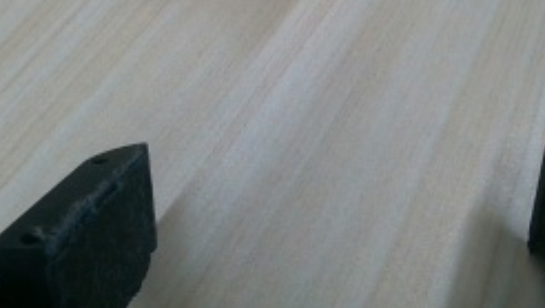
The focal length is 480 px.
Is the spot at pixel x=43, y=200 or is the spot at pixel x=504, y=80 the farther one from the camera? Answer in JSON.
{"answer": "spot at pixel x=504, y=80"}
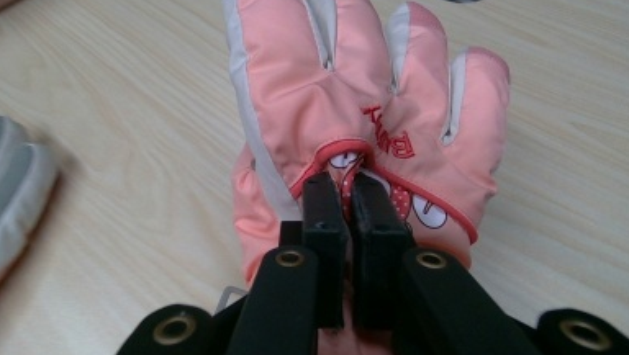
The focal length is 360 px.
Is the spot at pixel x=76, y=203 or is the spot at pixel x=9, y=56 the farther one from the camera? Answer in JSON.
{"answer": "spot at pixel x=9, y=56"}
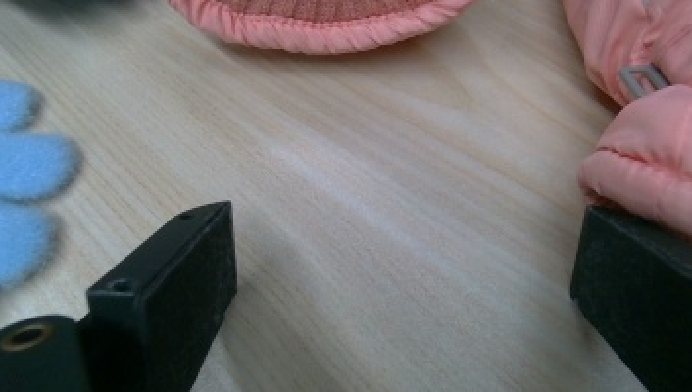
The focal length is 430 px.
Is the spot at pixel x=316, y=169 or is the spot at pixel x=63, y=381 the farther one from the camera? Answer in JSON.
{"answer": "spot at pixel x=316, y=169"}
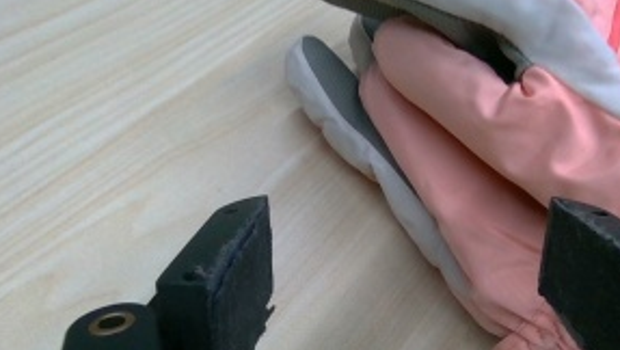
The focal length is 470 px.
Is the spot at pixel x=303, y=89 or is the spot at pixel x=571, y=55 the farther one from the camera? Answer in JSON.
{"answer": "spot at pixel x=303, y=89"}
